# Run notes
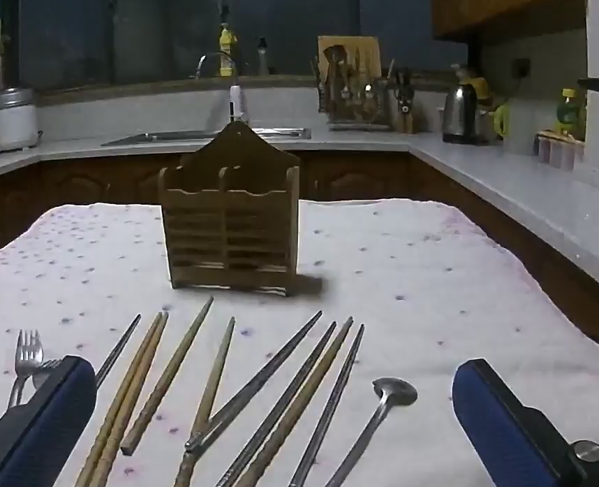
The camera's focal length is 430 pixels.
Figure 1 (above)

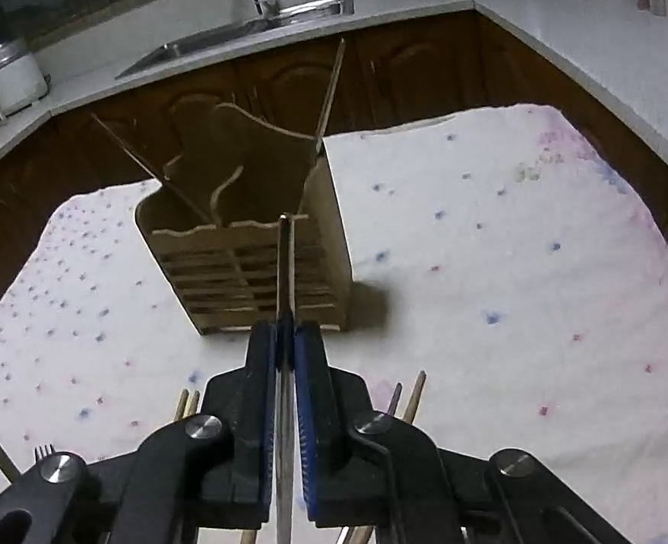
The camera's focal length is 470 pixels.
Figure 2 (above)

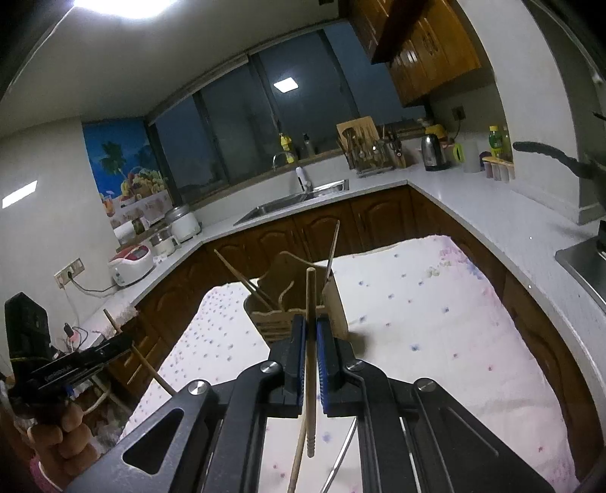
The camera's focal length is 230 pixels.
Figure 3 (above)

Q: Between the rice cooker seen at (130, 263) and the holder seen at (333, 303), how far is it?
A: Looks like 1.394 meters.
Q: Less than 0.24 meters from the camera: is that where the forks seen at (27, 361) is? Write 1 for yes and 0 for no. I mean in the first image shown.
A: 0
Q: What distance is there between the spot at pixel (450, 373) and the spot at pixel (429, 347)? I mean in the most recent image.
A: Around 0.066 meters.
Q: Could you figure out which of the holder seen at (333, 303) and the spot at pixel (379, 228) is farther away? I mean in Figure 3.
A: The spot at pixel (379, 228).
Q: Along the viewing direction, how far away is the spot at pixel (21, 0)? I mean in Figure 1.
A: The camera is 1.899 meters from the spot at pixel (21, 0).
